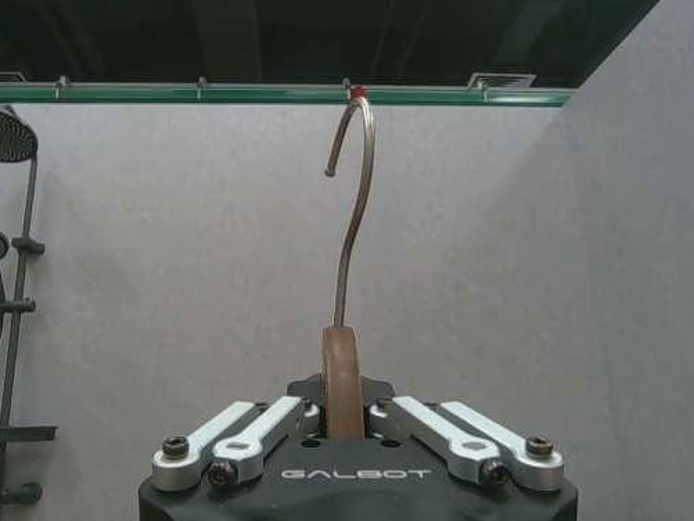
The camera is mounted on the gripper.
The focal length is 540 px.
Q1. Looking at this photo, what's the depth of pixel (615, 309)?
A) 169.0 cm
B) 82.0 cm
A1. A

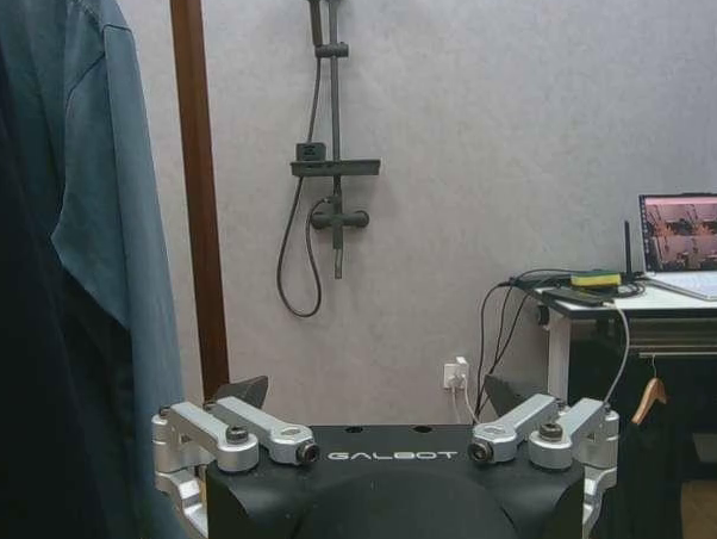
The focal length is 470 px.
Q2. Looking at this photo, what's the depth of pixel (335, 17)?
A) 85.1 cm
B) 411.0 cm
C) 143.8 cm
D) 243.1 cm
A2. C

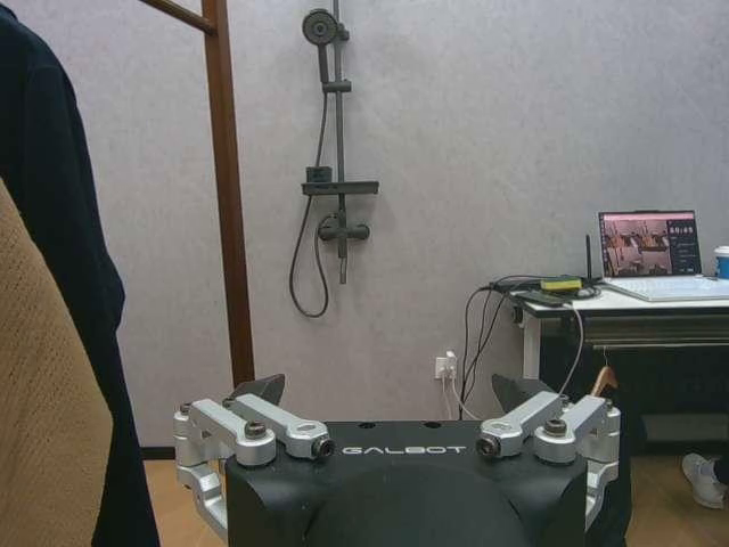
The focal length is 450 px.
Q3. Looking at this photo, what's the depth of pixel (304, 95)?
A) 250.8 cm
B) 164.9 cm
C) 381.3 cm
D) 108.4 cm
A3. B

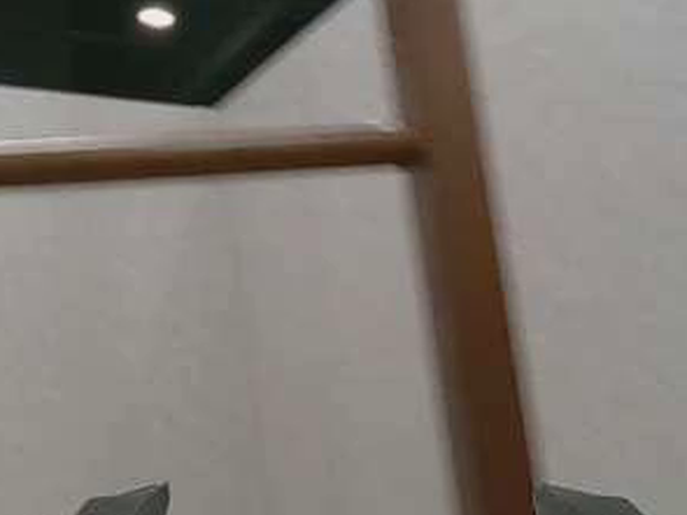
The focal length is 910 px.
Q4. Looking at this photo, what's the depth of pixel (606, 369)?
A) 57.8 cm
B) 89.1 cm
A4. B

